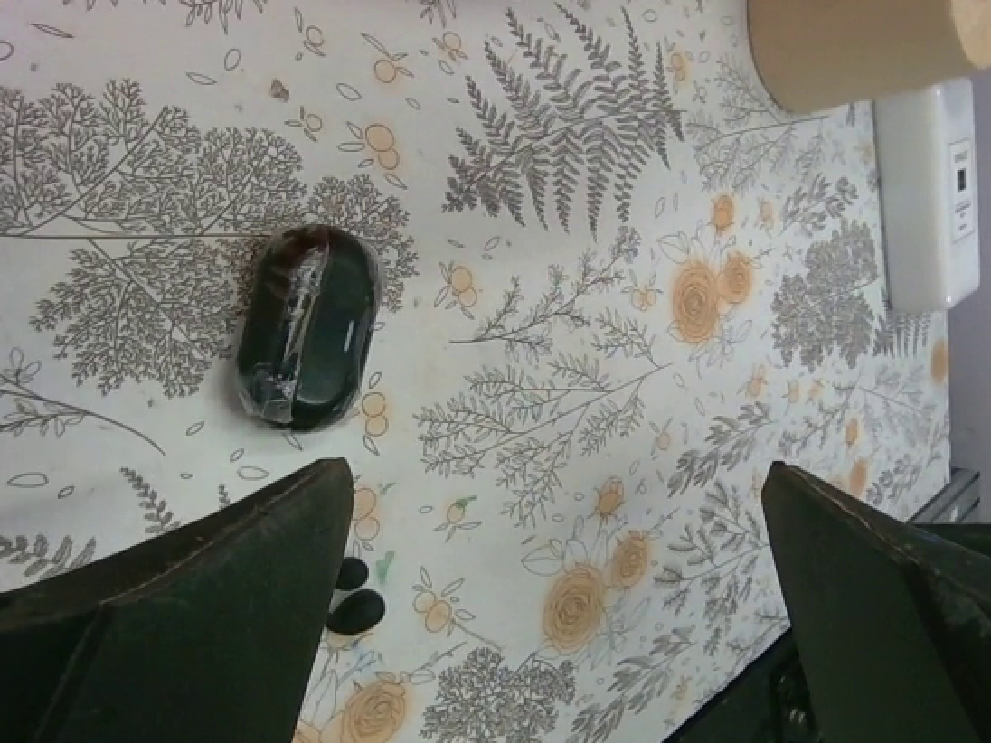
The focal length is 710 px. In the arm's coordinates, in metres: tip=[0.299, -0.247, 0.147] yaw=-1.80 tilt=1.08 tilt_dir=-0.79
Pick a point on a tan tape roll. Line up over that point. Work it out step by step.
Tan tape roll: at (850, 26)
Going straight down, the gripper lands at: (296, 436)
Gap right in the picture ≈ 0.263 m
Gap up in the picture ≈ 0.200 m
Picture right, in the arm's axes = (cos(yaw), sin(yaw)) = (cos(-1.80), sin(-1.80)) = (-0.227, -0.974)
Picture up, in the arm's axes = (-sin(yaw), cos(yaw)) = (0.974, -0.227)
Move = gap right · picture right + gap up · picture up = 0.263 · (-0.227, -0.974) + 0.200 · (0.974, -0.227) = (0.135, -0.302) m
New position = tip + move = (0.299, -0.247) + (0.135, -0.302) = (0.434, -0.549) m
Distance to move = √(0.135² + (-0.302)²) = 0.331 m
Lined up to begin with (within 0.02 m)? 0.331 ≥ 0.02, so no
